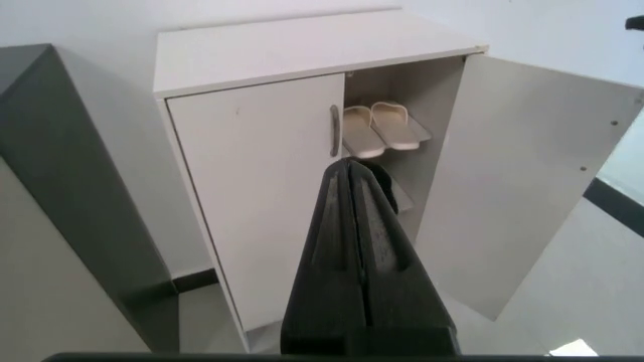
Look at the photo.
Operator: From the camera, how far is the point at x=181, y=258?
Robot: About 102.4 centimeters.
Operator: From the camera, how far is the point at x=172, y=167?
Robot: About 80.5 centimeters.
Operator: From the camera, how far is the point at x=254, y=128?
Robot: About 51.3 centimeters.
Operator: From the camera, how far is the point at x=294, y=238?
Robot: About 71.5 centimeters.
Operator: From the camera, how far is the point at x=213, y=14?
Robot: About 63.2 centimeters.
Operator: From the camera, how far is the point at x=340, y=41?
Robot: About 58.3 centimeters.
